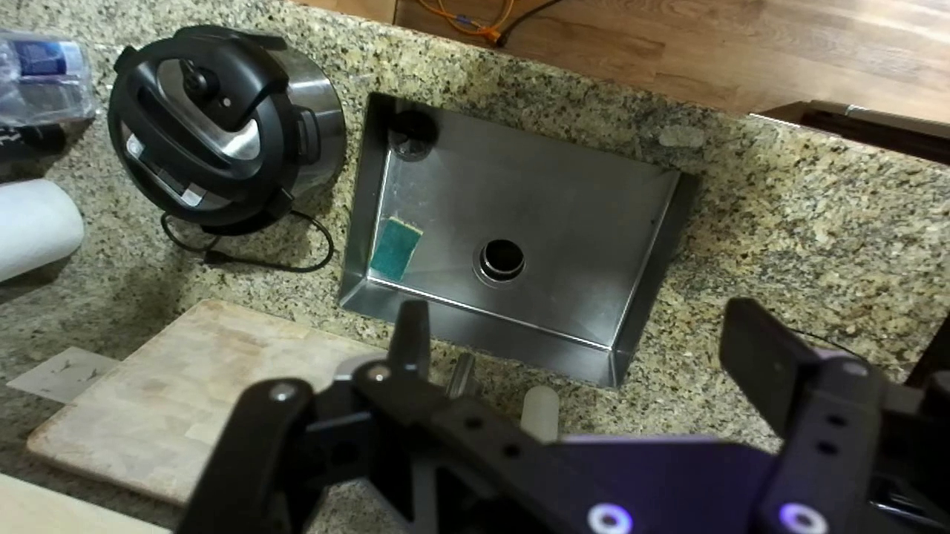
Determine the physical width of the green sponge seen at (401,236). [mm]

I'd say 70mm.

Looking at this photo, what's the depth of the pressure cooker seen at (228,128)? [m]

The depth is 0.623m.

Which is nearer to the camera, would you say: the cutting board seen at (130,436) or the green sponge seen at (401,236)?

The cutting board is in front.

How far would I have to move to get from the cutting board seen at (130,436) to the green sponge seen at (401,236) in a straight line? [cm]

Close to 53.5cm.

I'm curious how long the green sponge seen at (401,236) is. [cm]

Around 11.6cm long.

